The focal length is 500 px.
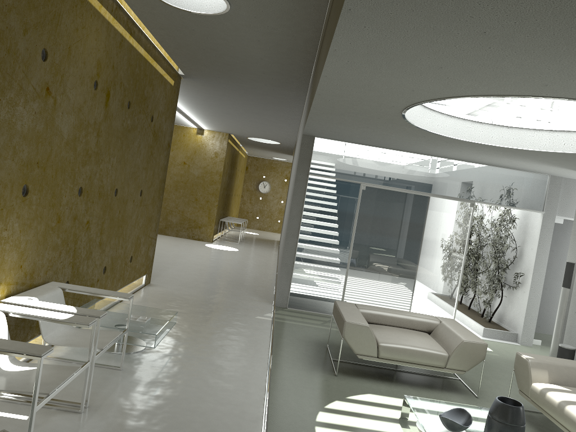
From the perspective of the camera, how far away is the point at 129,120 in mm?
5736

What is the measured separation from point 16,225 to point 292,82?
4360mm

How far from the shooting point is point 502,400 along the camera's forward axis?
3692 millimetres

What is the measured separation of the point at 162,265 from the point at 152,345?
532 centimetres

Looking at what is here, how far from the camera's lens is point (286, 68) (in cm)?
628

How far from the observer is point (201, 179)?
14.8m

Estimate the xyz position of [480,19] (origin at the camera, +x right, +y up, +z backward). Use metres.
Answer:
(0.93, 0.94, -2.40)

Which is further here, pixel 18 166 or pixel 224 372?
pixel 224 372

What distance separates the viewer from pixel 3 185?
11.1 ft

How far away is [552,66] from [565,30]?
565 millimetres

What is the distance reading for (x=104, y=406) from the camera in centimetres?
362

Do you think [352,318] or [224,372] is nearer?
[224,372]

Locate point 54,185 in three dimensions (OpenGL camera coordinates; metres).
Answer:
(-1.93, 0.25, -4.12)

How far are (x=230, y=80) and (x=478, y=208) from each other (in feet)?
18.8

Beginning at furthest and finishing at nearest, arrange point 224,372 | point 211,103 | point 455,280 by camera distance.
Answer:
point 211,103
point 455,280
point 224,372

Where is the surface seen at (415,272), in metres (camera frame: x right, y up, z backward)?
(1.99, -0.88, -7.74)

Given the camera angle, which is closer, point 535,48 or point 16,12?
point 535,48

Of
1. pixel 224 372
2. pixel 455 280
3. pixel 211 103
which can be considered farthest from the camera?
pixel 211 103

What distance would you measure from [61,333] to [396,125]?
396 cm

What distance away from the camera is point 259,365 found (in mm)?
5003

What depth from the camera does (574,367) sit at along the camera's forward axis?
467 cm

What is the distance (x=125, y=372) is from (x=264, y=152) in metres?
15.7

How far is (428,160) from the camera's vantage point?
7714 mm
